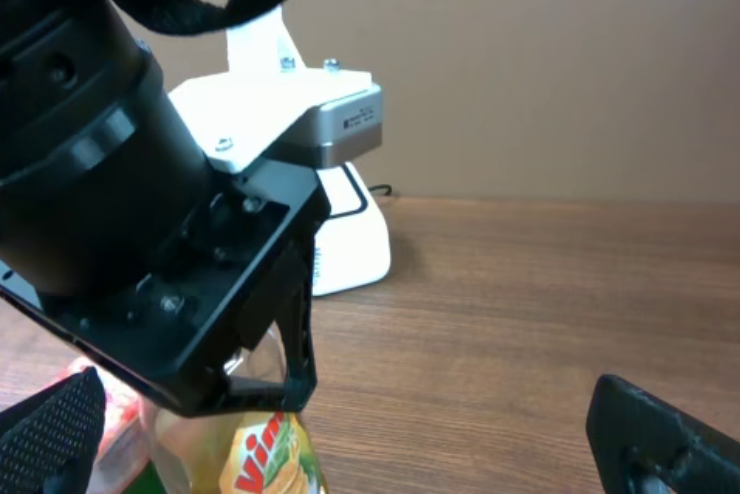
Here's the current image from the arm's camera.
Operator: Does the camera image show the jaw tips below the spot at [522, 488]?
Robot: No.
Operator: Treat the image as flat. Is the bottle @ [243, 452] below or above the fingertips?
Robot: Below.
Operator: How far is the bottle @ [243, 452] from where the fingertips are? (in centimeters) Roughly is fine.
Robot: 11 centimeters.
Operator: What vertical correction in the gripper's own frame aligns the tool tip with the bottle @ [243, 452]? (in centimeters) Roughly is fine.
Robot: 8 centimeters down.
